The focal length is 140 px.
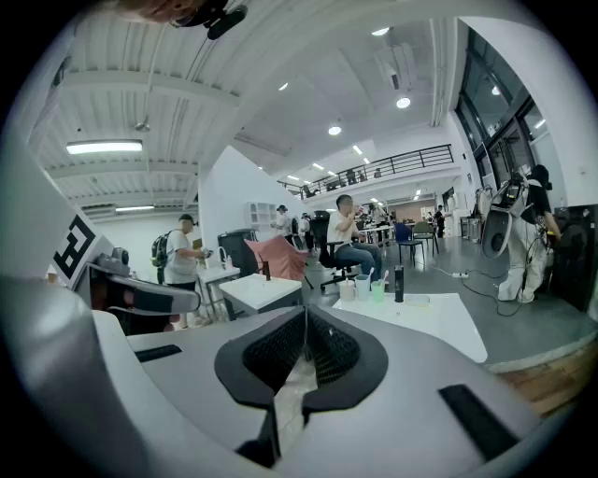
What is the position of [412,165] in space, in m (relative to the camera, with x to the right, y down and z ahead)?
(4.083, -2.790, 4.307)

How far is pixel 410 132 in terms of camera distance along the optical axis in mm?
4055

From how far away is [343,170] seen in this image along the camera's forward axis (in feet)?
21.370

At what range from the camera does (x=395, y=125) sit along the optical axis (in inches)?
166.05

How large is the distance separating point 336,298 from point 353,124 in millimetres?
6514

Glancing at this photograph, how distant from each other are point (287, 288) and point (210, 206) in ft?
8.106

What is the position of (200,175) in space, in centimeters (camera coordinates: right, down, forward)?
(-201.6, -120.5, 218.6)

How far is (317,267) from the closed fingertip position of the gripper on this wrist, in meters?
3.256

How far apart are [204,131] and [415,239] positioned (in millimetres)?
4374

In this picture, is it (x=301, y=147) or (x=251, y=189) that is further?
(x=301, y=147)

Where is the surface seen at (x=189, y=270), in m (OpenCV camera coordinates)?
(-1.521, 0.419, 1.503)

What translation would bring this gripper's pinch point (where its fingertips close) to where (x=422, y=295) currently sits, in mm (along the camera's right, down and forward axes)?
(571, 225, 432)

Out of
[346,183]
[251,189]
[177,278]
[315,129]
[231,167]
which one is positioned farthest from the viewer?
[346,183]

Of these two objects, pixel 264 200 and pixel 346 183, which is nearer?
pixel 264 200

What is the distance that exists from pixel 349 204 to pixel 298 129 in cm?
568.2

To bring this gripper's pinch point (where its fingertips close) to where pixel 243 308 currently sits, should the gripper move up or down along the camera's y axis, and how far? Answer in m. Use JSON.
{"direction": "down", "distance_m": 0.428}

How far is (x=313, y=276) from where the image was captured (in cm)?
259.4

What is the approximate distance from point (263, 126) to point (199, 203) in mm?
4900

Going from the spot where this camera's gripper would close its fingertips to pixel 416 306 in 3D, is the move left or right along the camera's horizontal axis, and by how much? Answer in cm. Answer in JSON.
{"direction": "right", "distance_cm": 50.6}

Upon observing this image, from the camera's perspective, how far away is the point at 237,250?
7.104 feet

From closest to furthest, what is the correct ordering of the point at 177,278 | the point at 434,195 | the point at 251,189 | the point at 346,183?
the point at 177,278
the point at 251,189
the point at 434,195
the point at 346,183

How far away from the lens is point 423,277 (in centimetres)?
164.4

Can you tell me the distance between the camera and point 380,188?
5.246 metres

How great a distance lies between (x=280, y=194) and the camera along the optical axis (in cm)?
473.7

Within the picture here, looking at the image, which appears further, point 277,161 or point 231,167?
point 277,161

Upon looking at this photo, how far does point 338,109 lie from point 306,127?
5.128 feet

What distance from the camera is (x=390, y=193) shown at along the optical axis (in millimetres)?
5546
